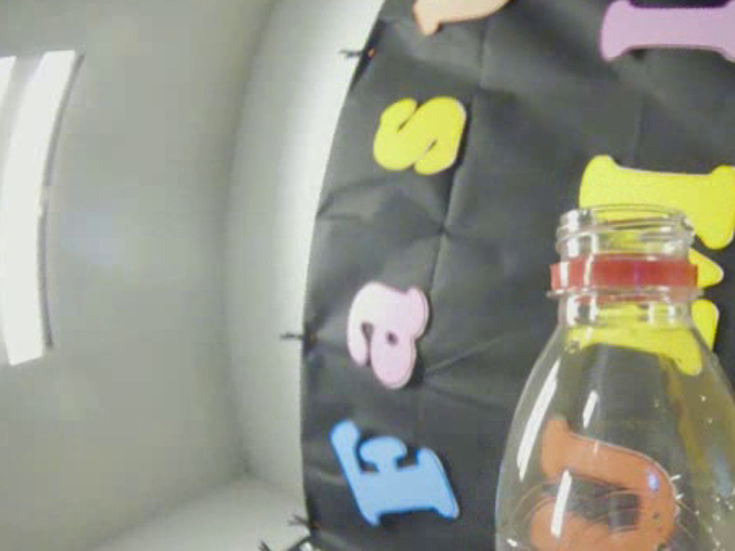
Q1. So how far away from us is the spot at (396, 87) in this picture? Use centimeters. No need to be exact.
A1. About 123cm.

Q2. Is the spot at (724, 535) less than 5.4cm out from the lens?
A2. No.

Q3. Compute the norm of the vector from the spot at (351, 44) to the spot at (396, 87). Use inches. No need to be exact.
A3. About 14in.

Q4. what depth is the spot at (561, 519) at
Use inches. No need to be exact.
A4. About 3in.

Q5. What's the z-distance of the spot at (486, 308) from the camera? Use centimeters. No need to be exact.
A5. About 101cm.

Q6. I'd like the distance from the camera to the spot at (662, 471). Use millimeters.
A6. About 74mm.

